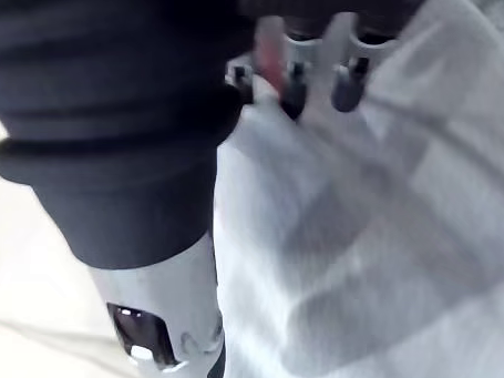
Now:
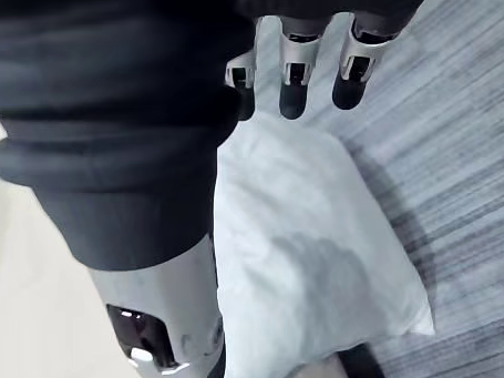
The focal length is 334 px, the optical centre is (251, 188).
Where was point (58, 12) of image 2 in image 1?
on the gripper
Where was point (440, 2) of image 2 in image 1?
out of view
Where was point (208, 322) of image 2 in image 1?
on the gripper
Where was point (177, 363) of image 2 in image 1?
on the gripper
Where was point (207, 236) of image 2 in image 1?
on the gripper
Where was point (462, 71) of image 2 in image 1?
out of view
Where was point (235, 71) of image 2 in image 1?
on the gripper
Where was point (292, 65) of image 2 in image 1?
on the gripper
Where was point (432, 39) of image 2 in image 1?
out of view
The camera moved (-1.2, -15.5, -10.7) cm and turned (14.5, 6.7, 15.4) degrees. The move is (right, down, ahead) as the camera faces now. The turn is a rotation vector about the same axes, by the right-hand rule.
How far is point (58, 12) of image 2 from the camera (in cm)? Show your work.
Same point in image 1: it moves with the camera, so can't triangulate
Depth by eye ~ 4.6 cm
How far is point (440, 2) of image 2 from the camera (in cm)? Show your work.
Same point in image 1: out of view, so can't triangulate
Depth by eye ~ 62.8 cm
